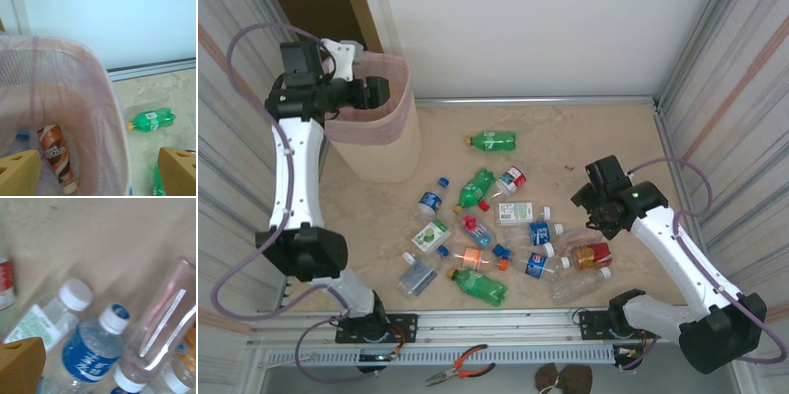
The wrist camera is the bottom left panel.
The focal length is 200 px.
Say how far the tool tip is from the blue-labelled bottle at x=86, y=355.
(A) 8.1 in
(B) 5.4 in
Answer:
(B)
